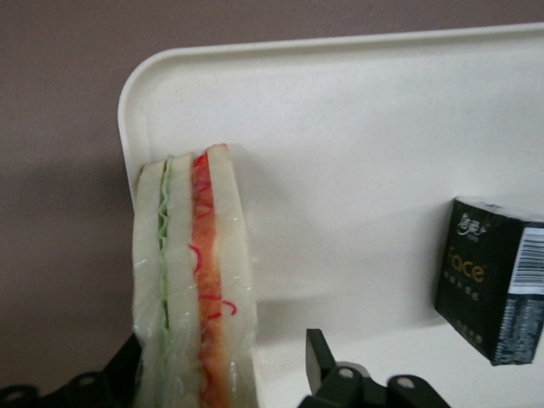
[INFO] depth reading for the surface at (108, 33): 16.4 centimetres
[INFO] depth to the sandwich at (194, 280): 11.8 centimetres
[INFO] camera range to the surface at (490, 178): 19.2 centimetres
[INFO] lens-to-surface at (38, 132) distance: 17.2 centimetres
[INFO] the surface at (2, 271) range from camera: 18.6 centimetres
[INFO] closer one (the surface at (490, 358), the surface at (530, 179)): the surface at (490, 358)
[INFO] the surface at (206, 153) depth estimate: 15.2 centimetres
